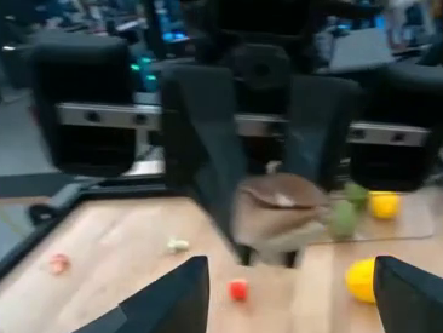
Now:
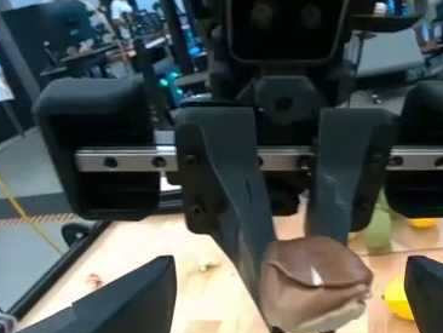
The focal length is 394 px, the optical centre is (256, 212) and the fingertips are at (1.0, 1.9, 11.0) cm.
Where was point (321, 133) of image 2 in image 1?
[293, 99]
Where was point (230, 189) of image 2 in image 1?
[208, 141]
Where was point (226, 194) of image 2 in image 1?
[205, 146]
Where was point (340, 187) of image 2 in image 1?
[308, 144]
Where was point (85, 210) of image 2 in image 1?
[63, 164]
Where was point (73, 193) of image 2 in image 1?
[54, 146]
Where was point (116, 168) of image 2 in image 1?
[98, 123]
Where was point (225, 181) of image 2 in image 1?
[204, 135]
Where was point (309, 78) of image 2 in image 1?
[284, 49]
